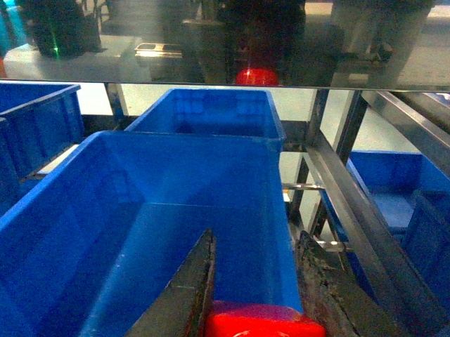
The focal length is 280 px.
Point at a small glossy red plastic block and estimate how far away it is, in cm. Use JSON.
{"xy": [264, 322], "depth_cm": 6.5}
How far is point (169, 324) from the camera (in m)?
0.06
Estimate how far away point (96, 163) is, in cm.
50.5
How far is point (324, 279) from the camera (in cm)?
7.4
